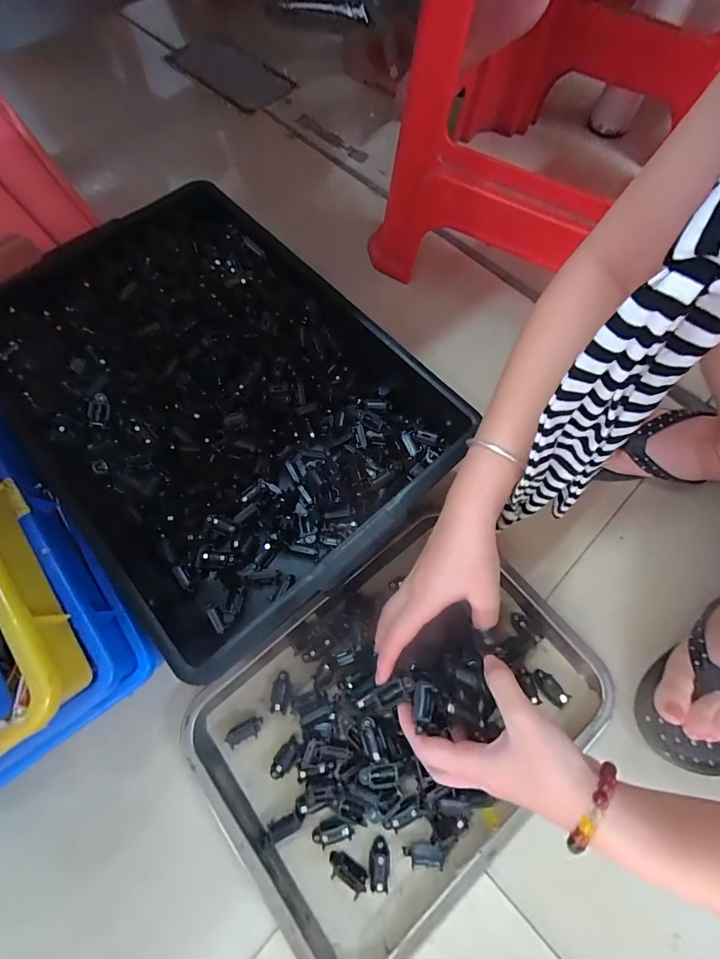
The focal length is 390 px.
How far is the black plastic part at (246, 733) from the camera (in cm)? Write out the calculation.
Edge pixels: (224, 741), (263, 721)
True size ~ 4.1 cm
Apparent size = sqrt((263 - 224)**2 + (741 - 721)**2) = 44 px
Depth = focal length * true size / apparent size = 390 * 4.1 / 44 = 36.3 cm
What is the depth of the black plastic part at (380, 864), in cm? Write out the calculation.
Edge pixels: (379, 835), (379, 894)
True size ~ 5.0 cm
Apparent size = 894 - 835 = 59 px
Depth = focal length * true size / apparent size = 390 * 5.0 / 59 = 33.1 cm
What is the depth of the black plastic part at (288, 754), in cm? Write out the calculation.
Edge pixels: (299, 739), (271, 777)
True size ~ 4.3 cm
Apparent size = sqrt((299 - 271)**2 + (777 - 739)**2) = 47 px
Depth = focal length * true size / apparent size = 390 * 4.3 / 47 = 35.7 cm
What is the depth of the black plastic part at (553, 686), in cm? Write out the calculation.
Edge pixels: (534, 670), (565, 705)
True size ~ 4.5 cm
Apparent size = sqrt((565 - 534)**2 + (705 - 670)**2) = 47 px
Depth = focal length * true size / apparent size = 390 * 4.5 / 47 = 37.3 cm
